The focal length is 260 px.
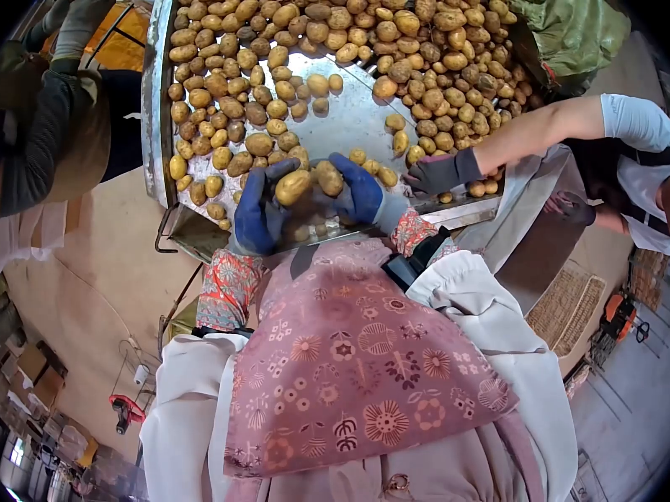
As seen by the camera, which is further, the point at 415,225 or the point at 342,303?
the point at 415,225

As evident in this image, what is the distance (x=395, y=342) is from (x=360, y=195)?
0.251 m

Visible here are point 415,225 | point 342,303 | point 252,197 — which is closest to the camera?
point 342,303

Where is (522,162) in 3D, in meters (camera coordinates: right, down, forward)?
(0.462, -0.224, 0.481)

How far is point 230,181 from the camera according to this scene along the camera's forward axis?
0.498 metres

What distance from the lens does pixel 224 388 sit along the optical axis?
0.684ft

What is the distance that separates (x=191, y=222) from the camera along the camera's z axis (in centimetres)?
70.5

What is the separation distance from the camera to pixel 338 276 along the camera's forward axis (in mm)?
318

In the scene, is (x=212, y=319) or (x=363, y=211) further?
(x=363, y=211)

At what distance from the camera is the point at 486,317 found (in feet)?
0.857

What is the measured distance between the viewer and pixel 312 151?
1.639 feet

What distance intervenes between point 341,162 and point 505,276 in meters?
0.634

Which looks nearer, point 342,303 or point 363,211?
point 342,303

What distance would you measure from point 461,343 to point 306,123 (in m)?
0.464

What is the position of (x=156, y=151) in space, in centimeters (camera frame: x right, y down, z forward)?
(-34.2, -19.9, 38.3)

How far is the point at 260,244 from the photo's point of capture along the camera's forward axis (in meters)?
0.368

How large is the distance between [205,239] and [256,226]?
460 millimetres

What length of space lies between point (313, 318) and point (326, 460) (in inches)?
5.03

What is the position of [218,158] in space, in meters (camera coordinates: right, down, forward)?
(-0.222, -0.182, 0.438)

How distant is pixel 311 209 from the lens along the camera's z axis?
528 mm

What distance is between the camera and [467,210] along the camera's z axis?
0.531 metres

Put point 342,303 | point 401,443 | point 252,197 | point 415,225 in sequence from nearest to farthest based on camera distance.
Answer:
point 401,443, point 342,303, point 252,197, point 415,225

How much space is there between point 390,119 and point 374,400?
0.485m
